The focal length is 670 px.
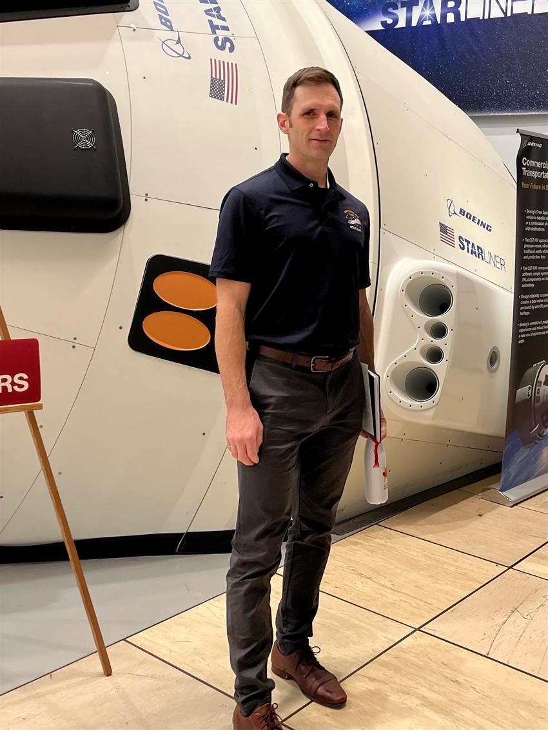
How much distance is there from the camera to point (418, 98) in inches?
133

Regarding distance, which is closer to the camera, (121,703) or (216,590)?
(121,703)

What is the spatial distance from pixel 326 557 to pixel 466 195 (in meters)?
2.23

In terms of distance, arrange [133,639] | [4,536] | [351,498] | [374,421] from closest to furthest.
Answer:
[374,421]
[133,639]
[4,536]
[351,498]

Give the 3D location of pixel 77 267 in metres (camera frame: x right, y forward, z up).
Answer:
(-0.73, 2.47, 0.36)

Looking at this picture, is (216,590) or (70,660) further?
(216,590)

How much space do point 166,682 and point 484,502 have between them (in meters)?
2.06

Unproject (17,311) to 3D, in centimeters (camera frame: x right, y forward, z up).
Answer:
(-93, 244, 19)

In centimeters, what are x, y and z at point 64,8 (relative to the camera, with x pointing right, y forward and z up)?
(-76, 243, 129)

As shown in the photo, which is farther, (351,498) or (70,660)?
(351,498)

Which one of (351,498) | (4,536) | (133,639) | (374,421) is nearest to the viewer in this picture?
(374,421)

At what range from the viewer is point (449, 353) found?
3027mm

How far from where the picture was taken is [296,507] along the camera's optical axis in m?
1.88

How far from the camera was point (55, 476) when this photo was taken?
2.59 m

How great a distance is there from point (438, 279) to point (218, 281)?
1.66 meters

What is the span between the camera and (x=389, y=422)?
9.83 feet

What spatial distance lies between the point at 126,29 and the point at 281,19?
28.8 inches

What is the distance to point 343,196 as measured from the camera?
1.72 metres

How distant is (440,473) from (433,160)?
1.62 m

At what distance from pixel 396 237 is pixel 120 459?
1.50 meters

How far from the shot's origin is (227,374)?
1.59 m

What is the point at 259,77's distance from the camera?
2.74m

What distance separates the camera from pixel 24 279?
7.99 ft
